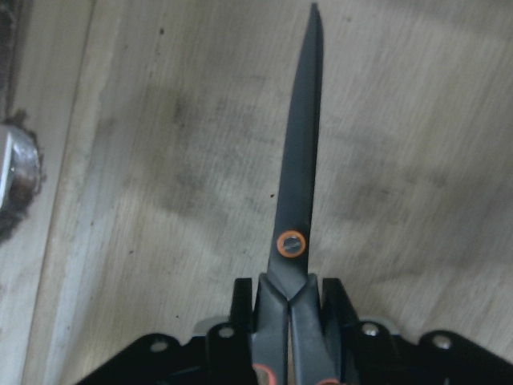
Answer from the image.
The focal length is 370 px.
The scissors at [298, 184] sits 0.07 metres from the gripper's fingertips.
